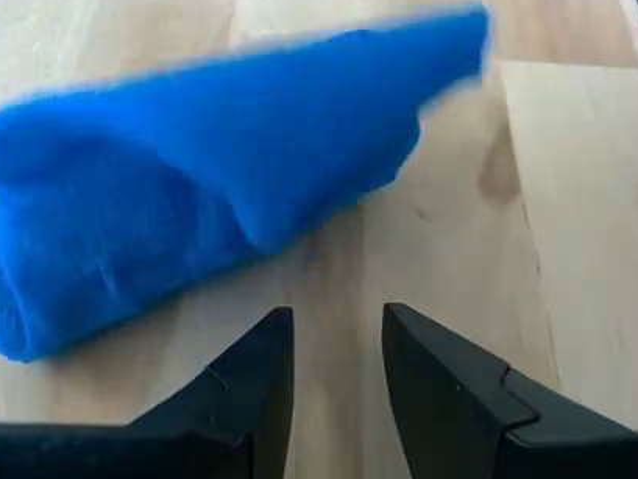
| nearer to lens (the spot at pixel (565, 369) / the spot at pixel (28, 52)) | The spot at pixel (565, 369) |
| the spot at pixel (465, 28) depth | 9.4 centimetres |
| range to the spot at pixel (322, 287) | 12.9 centimetres |
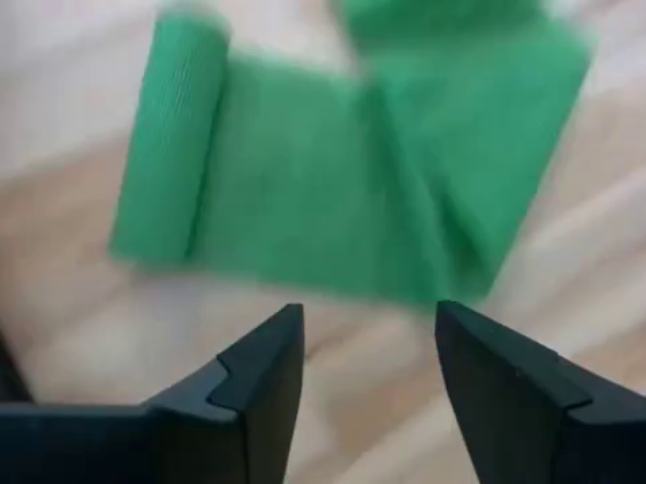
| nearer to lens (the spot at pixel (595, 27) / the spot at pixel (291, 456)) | The spot at pixel (291, 456) |
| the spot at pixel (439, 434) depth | 19.1 centimetres |
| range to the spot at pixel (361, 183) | 19.1 centimetres |
